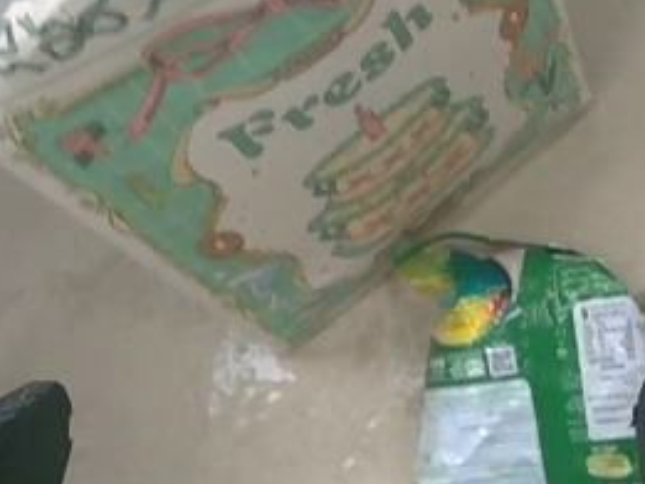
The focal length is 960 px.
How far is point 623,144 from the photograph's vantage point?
0.475m

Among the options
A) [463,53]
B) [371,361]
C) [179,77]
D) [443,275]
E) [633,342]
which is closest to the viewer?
[179,77]

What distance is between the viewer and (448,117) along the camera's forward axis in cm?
39.2

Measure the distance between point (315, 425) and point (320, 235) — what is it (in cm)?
11.6

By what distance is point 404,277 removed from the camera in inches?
17.85

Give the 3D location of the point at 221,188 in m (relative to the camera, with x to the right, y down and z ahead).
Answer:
(-0.037, -0.020, 0.360)

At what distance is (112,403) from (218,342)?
67mm

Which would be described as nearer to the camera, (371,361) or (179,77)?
(179,77)

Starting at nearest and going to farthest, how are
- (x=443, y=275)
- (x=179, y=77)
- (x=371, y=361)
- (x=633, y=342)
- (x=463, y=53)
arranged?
(x=179, y=77) → (x=463, y=53) → (x=633, y=342) → (x=443, y=275) → (x=371, y=361)

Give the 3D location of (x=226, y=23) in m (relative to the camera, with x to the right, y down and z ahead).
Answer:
(-0.028, -0.065, 0.291)

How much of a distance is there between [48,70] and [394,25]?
0.115 m

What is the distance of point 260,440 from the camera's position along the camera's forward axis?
490 mm

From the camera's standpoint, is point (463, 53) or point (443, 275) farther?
point (443, 275)

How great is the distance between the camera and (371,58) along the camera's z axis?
0.334 metres

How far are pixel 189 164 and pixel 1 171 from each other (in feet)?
0.950

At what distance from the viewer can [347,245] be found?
1.414 feet

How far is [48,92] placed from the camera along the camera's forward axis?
0.967 ft

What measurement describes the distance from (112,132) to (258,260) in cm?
11.2

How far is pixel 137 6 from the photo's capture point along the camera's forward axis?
0.273 m

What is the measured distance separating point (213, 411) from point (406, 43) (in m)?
0.242

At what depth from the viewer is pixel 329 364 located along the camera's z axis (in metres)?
0.490

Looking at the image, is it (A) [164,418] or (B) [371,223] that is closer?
(B) [371,223]

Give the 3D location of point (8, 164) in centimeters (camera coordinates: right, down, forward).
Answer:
(-10.1, -2.5, 32.1)
